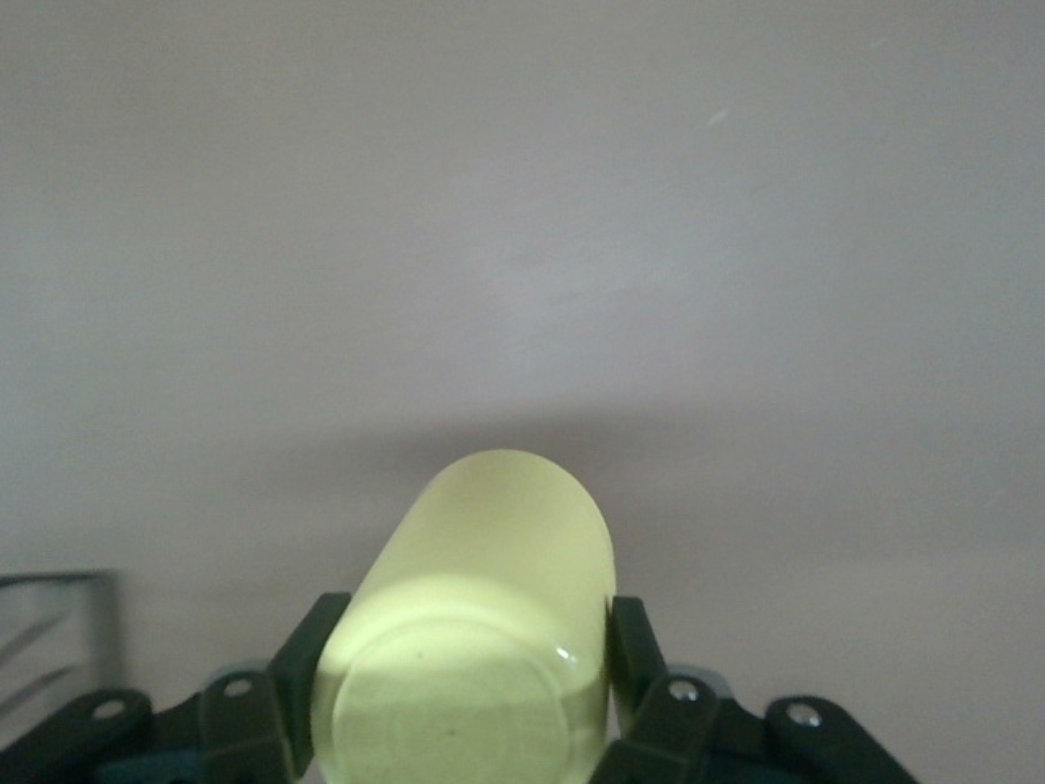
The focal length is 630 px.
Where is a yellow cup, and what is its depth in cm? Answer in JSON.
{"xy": [462, 673], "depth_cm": 11.4}
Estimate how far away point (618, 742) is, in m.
0.093
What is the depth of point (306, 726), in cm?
12.3
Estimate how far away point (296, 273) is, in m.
0.349
